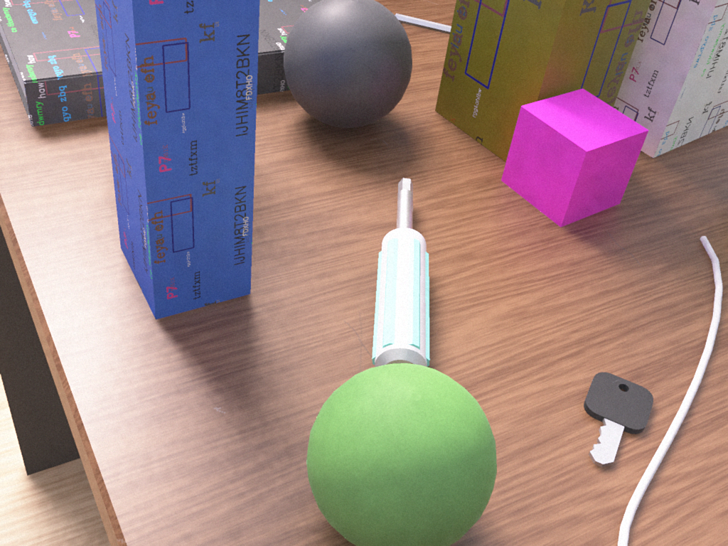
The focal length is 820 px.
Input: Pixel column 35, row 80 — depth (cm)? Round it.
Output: 39
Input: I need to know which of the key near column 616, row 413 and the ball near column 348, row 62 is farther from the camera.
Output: ball
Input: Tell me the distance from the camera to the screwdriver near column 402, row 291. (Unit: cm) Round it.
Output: 32
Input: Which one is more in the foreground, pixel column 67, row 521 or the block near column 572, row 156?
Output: block near column 572, row 156
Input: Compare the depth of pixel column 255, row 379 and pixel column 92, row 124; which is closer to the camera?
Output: pixel column 255, row 379
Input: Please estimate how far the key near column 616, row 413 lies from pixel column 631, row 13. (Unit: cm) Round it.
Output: 21
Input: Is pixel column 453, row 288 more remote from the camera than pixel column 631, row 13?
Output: no
